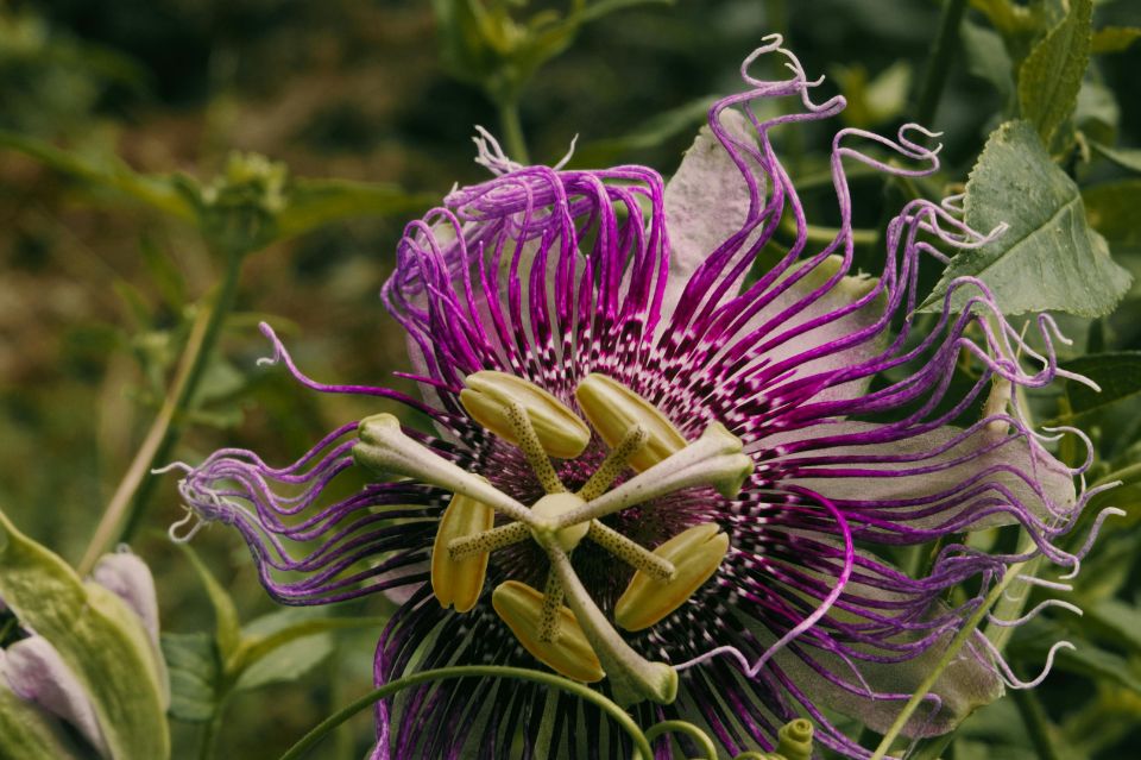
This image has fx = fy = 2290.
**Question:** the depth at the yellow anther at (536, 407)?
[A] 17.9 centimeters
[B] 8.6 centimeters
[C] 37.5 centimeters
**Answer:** A

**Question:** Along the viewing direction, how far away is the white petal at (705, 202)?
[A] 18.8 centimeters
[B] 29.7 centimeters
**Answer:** A

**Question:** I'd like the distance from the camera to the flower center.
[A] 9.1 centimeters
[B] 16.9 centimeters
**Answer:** B

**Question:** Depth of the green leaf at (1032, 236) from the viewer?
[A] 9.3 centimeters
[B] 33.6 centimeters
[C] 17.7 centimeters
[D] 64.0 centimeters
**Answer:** C

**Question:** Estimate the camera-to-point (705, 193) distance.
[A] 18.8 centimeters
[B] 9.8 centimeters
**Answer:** A

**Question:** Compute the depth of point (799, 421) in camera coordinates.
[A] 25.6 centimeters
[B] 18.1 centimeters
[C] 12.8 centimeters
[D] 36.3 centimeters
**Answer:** B

